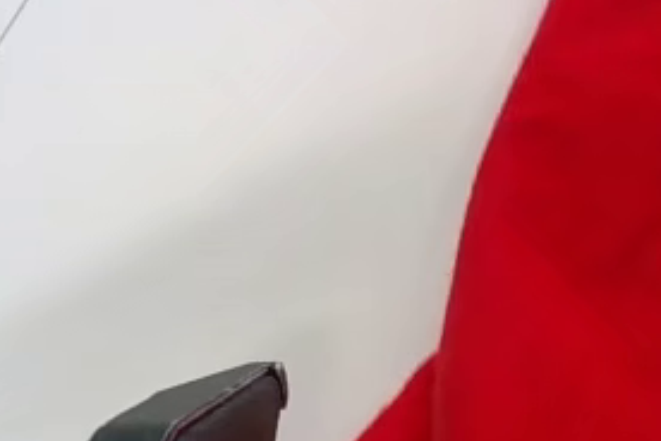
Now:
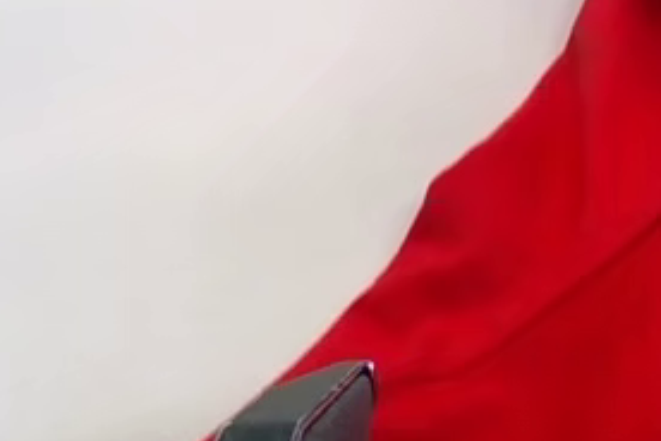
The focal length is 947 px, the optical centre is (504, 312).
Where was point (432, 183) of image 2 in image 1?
moved
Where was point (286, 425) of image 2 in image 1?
on the gripper
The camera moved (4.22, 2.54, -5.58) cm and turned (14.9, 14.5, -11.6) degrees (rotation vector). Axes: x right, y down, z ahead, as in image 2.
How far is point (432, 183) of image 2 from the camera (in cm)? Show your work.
In image 1: it moved, so can't triangulate
Estimated depth ~ 20.8 cm
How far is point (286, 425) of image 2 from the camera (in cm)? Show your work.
In image 1: it moves with the camera, so can't triangulate
Estimated depth ~ 7.5 cm
